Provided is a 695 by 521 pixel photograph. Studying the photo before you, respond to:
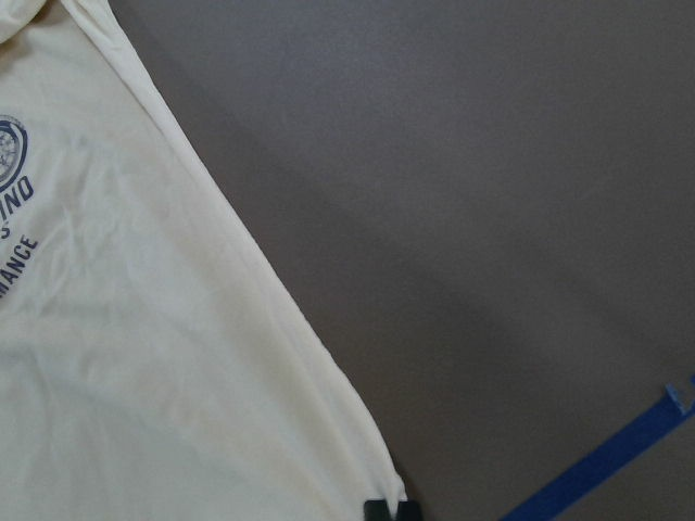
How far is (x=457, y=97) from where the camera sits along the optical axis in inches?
8.98

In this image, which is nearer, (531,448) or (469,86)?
(531,448)

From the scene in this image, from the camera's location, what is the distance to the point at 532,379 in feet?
0.638

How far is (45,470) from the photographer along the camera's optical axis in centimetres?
24.3

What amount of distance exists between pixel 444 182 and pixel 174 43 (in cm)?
17.7

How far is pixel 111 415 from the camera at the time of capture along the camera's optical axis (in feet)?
0.784

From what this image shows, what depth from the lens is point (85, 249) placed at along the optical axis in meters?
0.265

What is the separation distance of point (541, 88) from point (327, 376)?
0.153m

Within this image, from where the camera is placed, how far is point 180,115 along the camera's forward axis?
0.270 metres

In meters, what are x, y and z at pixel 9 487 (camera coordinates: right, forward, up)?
(-0.167, 0.246, -0.113)

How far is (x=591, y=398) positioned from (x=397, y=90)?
0.513ft

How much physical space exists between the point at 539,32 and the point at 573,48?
17 millimetres

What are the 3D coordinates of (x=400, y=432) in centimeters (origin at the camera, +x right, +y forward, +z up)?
(2.1, 20.4, -7.0)

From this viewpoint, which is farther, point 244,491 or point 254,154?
point 254,154

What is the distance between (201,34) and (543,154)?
7.66 inches

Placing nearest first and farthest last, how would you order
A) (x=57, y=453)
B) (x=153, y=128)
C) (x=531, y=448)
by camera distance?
(x=531, y=448) < (x=57, y=453) < (x=153, y=128)

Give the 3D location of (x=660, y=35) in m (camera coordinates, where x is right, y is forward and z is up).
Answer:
(0.130, 0.209, 0.094)

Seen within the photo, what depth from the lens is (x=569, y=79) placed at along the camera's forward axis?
8.49 inches

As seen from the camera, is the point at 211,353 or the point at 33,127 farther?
the point at 33,127

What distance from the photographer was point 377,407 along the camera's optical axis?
0.683 feet

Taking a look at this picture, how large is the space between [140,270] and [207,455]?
0.315 ft

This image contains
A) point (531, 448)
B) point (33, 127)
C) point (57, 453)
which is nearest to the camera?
point (531, 448)

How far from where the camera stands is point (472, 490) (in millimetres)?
192
